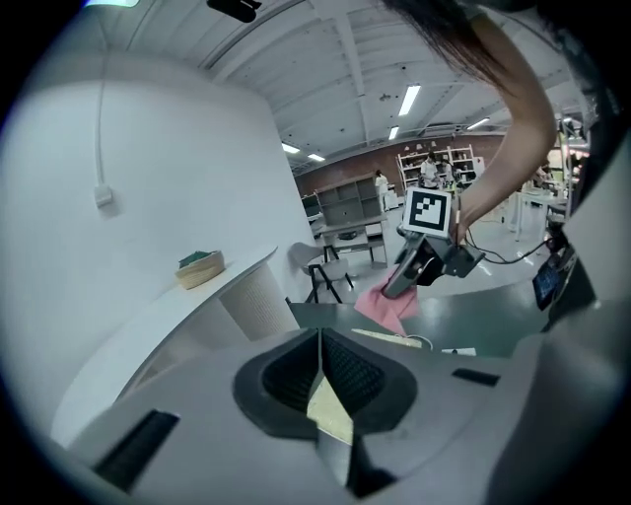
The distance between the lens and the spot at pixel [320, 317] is 120.7 centimetres.
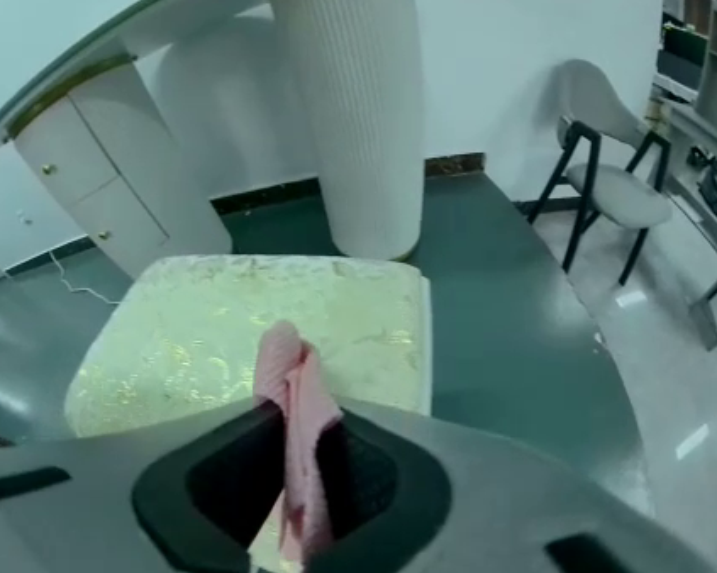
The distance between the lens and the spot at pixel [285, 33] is 33.2 centimetres.
